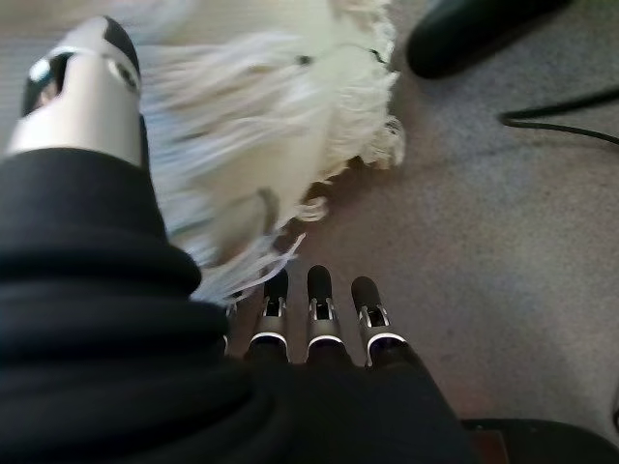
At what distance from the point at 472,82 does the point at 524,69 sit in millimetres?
47

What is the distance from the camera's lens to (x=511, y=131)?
34.2 centimetres

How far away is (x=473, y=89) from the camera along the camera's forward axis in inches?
13.27

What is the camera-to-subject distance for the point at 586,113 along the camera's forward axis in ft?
1.054

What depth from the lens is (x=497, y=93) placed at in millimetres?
334

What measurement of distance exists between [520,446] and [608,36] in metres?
0.549

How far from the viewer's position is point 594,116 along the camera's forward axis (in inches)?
12.59

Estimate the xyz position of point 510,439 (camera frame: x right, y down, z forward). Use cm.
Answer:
(34.3, 34.8, 48.1)

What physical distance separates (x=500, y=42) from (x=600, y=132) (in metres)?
0.140

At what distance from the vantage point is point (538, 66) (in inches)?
12.51

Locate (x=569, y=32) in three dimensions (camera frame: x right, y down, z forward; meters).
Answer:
(0.273, -0.177, 0.302)

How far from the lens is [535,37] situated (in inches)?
12.19

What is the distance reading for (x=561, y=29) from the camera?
303mm
